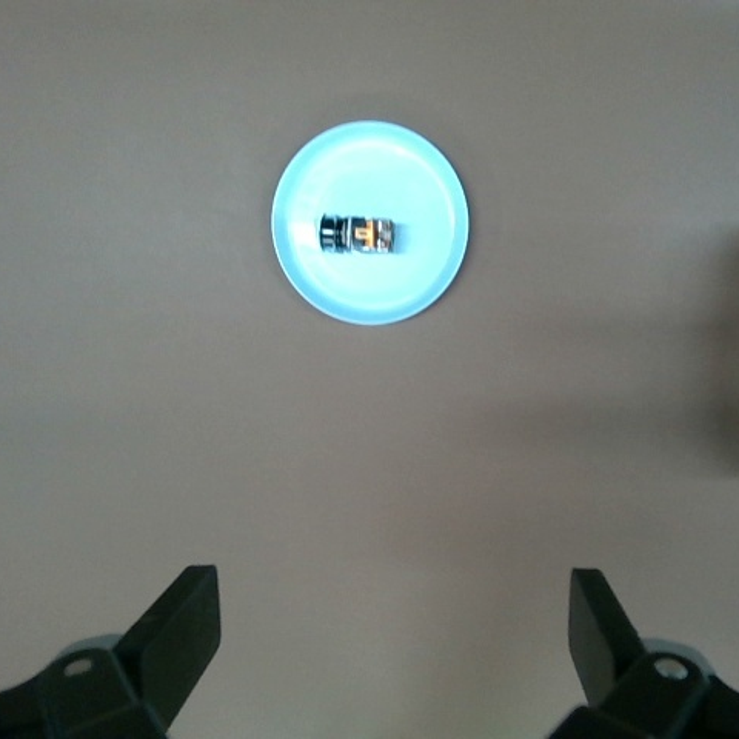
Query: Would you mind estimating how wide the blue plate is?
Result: 186 millimetres.
